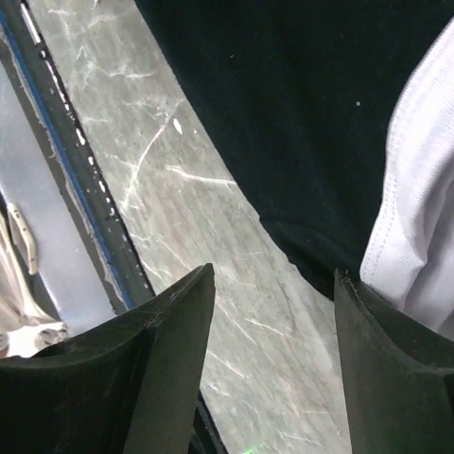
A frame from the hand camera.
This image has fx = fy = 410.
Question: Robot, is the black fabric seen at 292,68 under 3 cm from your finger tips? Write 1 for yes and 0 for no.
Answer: 0

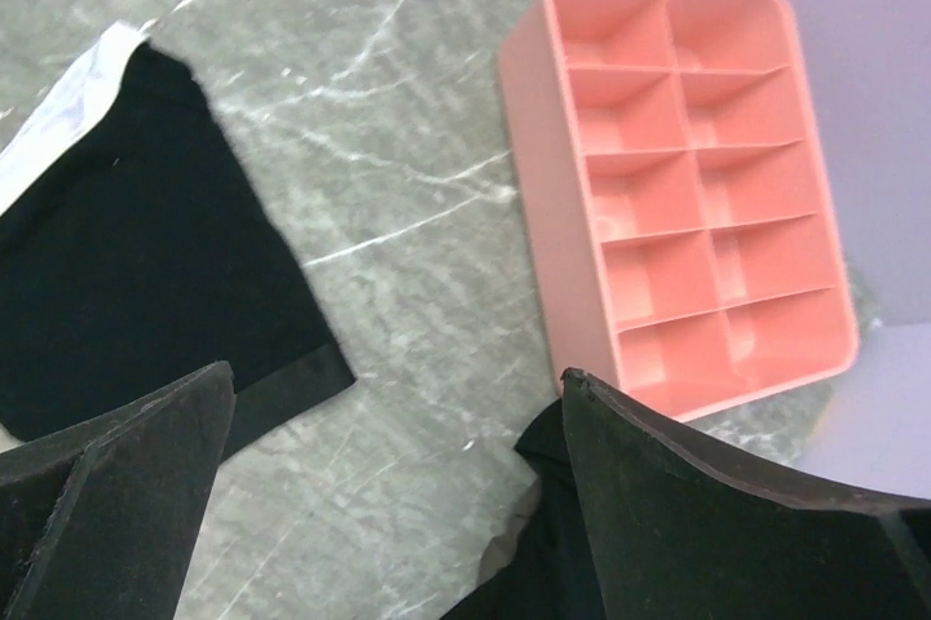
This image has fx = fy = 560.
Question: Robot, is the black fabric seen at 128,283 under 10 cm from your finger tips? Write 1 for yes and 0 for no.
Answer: 0

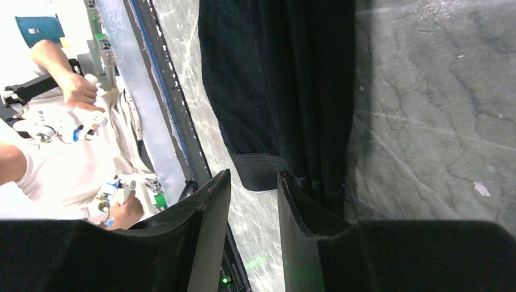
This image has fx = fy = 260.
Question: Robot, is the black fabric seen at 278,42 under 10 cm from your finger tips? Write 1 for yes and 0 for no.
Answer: 1

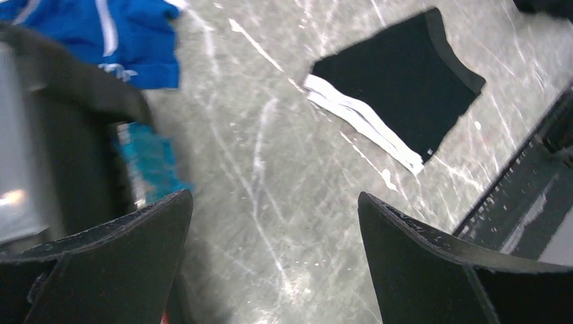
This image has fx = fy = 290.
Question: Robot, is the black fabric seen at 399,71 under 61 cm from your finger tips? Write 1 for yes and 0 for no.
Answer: 1

